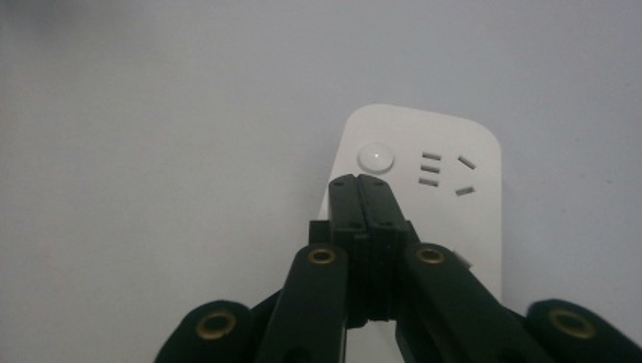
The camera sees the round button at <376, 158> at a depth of 0.135m.
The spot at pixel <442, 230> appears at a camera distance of 0.119m.
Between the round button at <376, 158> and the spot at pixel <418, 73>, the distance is 0.103m.
